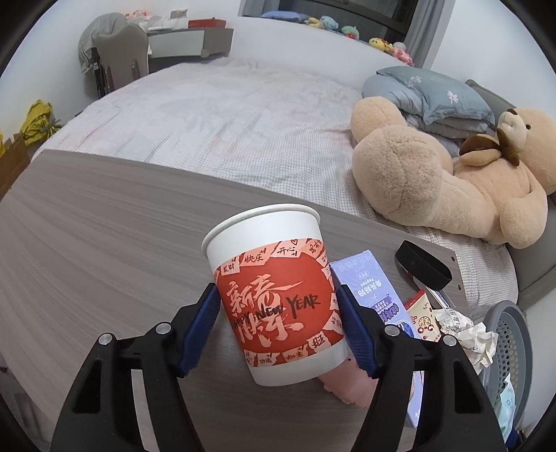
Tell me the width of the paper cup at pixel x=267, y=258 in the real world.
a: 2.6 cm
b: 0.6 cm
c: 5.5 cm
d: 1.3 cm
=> c
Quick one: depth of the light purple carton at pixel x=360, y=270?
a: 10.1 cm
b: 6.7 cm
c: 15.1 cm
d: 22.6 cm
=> c
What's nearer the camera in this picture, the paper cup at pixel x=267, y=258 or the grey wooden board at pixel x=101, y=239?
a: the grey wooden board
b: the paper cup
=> b
